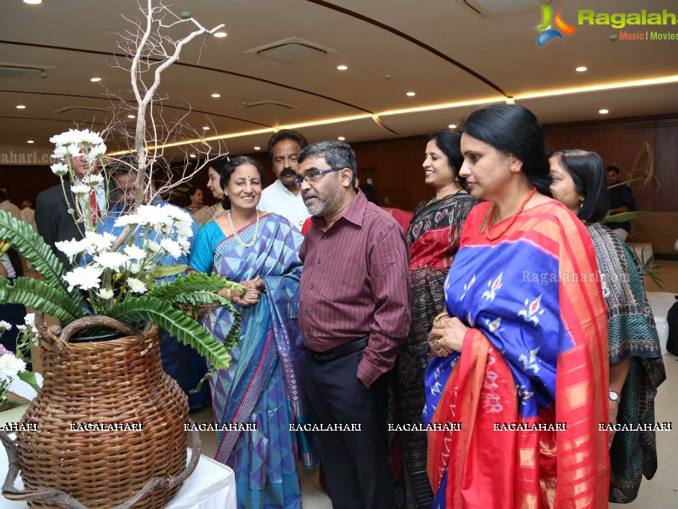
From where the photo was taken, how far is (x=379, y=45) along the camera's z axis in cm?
646

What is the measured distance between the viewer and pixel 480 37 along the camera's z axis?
6140 mm

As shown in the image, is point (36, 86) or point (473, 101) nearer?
point (36, 86)

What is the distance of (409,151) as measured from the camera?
14.2m

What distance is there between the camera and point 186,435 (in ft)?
3.46

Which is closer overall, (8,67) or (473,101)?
(8,67)

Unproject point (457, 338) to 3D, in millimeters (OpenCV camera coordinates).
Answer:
(326, 231, 1424)

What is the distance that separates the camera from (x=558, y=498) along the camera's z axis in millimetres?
1269

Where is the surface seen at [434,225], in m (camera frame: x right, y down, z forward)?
(0.41, -0.13, 2.21)

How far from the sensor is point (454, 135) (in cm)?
230

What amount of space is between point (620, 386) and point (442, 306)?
70 centimetres

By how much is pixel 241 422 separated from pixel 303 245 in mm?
818

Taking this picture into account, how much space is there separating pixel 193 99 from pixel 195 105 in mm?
551

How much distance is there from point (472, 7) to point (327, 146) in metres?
4.04

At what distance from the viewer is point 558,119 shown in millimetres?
11290

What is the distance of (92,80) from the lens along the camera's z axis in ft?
25.4

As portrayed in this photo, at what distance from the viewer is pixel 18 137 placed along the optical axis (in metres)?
12.7

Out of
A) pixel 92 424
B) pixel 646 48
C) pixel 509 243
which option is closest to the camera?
pixel 92 424

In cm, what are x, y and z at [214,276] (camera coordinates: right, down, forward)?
(-25, 4, 101)

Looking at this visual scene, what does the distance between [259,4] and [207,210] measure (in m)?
2.10

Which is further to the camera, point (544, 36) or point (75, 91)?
point (75, 91)

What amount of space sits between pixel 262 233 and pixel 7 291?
5.06 ft

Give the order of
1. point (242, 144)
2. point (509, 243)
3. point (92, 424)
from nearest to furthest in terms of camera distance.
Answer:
point (92, 424)
point (509, 243)
point (242, 144)
